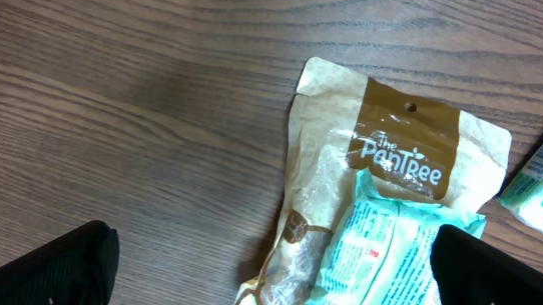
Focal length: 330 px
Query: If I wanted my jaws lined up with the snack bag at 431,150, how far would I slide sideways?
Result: Lining my fingers up with the snack bag at 431,150 takes a sideways move of 10.6 cm right.
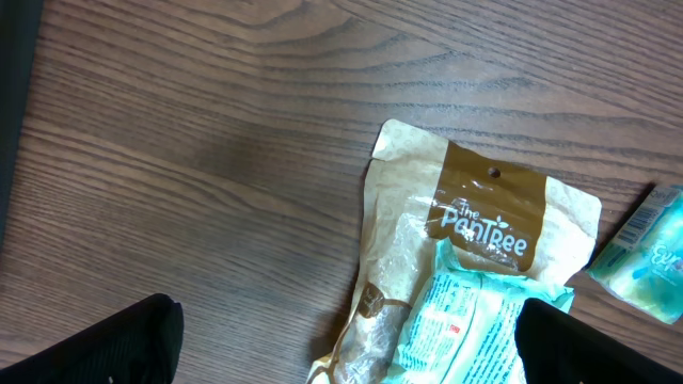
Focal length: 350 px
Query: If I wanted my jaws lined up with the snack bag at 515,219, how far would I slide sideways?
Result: Lining my fingers up with the snack bag at 515,219 takes a sideways move of 10.6 cm right.
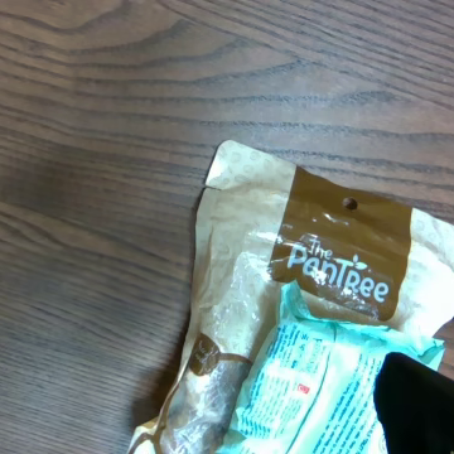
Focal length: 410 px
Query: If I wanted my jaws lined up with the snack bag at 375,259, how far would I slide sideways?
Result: Lining my fingers up with the snack bag at 375,259 takes a sideways move of 10.5 cm right.
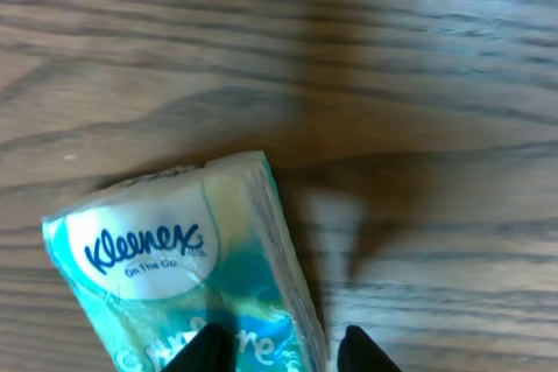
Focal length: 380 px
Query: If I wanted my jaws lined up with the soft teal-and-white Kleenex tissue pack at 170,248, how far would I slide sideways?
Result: Lining my fingers up with the soft teal-and-white Kleenex tissue pack at 170,248 takes a sideways move of 2.3 cm left.
